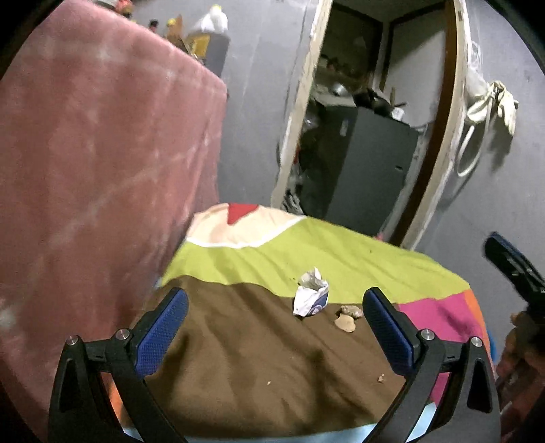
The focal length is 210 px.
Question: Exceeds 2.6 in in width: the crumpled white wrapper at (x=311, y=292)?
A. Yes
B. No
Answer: B. No

